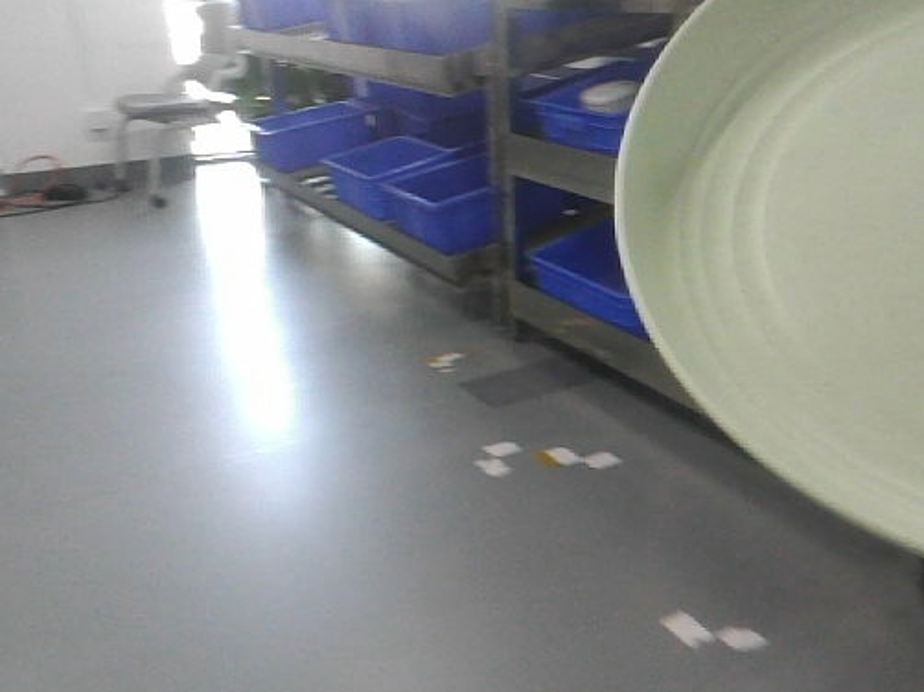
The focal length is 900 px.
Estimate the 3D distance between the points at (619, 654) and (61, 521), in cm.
110.2
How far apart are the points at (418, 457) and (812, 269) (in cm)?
174.2
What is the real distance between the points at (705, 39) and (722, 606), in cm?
133.3
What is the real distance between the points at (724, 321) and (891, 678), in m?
1.284
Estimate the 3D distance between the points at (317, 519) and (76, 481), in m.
0.550
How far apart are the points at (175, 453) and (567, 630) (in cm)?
101.6
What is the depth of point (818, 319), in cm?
24.2
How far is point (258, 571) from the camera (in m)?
1.611
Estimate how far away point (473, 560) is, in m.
1.626
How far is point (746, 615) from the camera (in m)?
1.463
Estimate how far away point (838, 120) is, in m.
0.273
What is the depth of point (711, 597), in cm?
152.1
